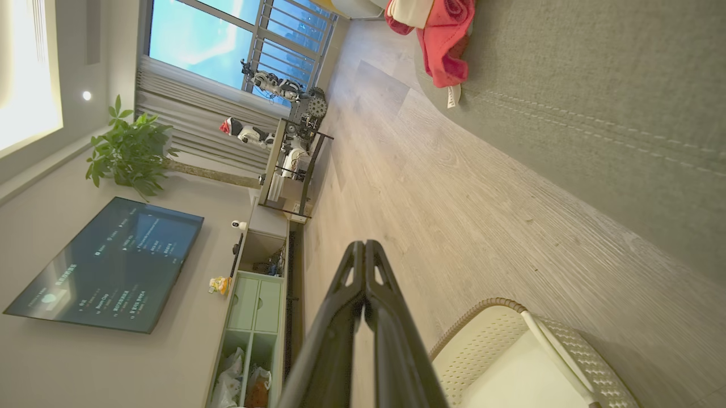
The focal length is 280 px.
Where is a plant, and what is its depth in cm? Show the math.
Location: (130, 151)
Opposite edges: (116, 184), (151, 114)
Apparent size = √((151 − 116)² + (184 − 114)²) = 78 px
True size ≈ 89.4 cm
Distance from the camera = focal length × true size / apparent size = 280 × 89.4 / 78 = 320.9 cm
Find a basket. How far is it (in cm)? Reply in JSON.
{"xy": [488, 345], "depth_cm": 48.8}
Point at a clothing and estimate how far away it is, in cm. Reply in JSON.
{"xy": [446, 42], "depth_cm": 27.9}
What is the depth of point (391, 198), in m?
1.17
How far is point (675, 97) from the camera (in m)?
0.12
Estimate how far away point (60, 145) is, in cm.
294.1
